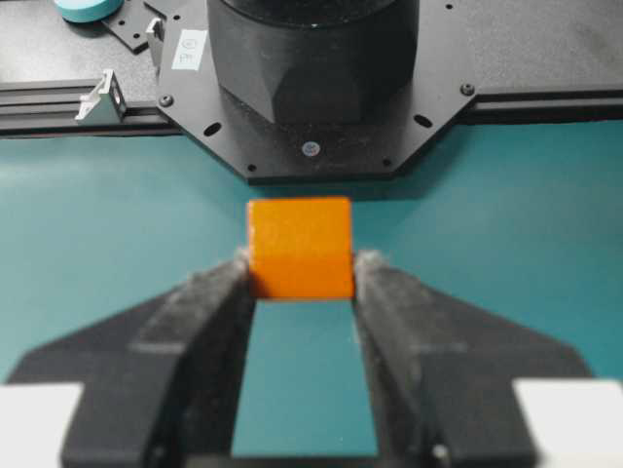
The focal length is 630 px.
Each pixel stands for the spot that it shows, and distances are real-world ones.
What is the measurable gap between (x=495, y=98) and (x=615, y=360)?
0.532 feet

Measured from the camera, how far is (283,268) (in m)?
0.153

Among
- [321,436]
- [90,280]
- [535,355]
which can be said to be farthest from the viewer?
[90,280]

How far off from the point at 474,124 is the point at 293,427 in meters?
0.208

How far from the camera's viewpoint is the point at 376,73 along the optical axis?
1.079 ft

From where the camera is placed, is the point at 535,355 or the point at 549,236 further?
the point at 549,236

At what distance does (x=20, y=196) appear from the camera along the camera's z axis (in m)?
0.363

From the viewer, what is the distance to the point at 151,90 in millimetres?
402

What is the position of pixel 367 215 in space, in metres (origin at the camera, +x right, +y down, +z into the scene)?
(0.033, -0.015, 0.350)

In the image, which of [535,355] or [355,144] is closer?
[535,355]

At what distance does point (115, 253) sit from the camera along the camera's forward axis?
0.341 m

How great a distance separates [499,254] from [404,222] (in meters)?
0.053

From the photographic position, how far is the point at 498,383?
0.277 feet

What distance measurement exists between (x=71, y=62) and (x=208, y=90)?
4.56 inches

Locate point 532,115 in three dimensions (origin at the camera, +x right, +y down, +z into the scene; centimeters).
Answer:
(13.3, -7.5, 37.2)

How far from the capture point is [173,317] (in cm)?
10.6

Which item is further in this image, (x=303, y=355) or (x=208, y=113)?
(x=208, y=113)

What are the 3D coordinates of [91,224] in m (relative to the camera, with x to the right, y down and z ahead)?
(-0.120, -0.010, 0.351)

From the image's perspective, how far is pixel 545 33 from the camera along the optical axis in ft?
1.395

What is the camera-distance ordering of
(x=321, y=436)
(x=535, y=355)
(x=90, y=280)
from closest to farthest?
(x=535, y=355) < (x=321, y=436) < (x=90, y=280)

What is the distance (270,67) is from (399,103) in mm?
82

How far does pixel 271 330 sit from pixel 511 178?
16.2 centimetres

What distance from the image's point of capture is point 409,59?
0.347 meters
